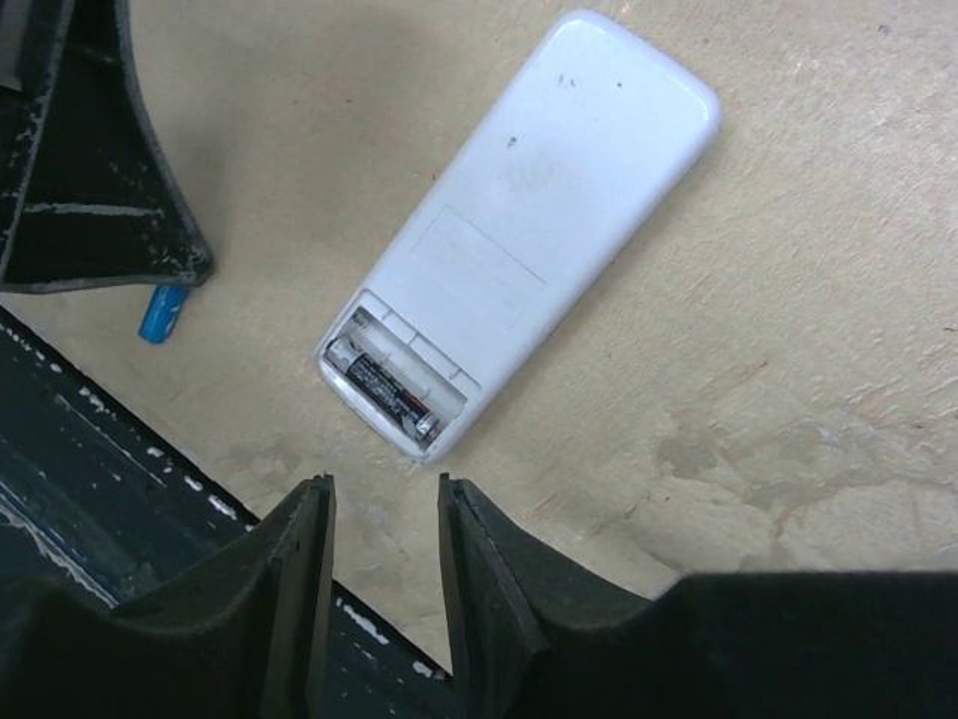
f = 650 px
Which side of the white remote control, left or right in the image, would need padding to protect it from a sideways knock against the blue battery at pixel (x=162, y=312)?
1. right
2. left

2

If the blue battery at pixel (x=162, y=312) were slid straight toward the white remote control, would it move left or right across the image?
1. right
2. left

1

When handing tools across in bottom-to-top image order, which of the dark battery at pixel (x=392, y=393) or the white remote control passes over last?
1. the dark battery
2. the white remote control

2

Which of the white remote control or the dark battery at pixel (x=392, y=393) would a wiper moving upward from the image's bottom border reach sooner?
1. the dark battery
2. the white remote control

1

